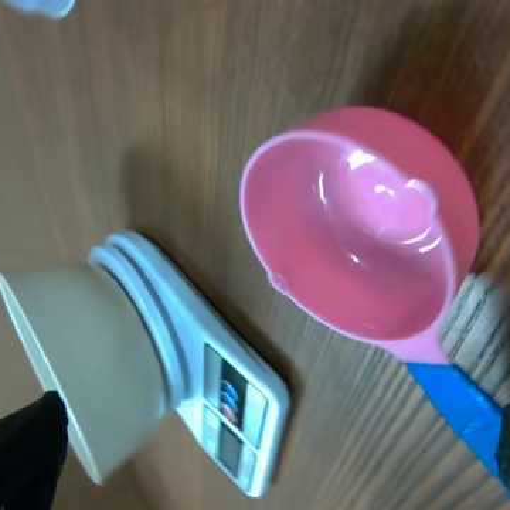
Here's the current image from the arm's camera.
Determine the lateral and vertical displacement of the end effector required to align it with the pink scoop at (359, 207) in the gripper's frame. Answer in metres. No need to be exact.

It's 0.02 m right and 0.02 m up in the gripper's frame.

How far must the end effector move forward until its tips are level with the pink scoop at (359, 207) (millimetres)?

Something like 79 mm.

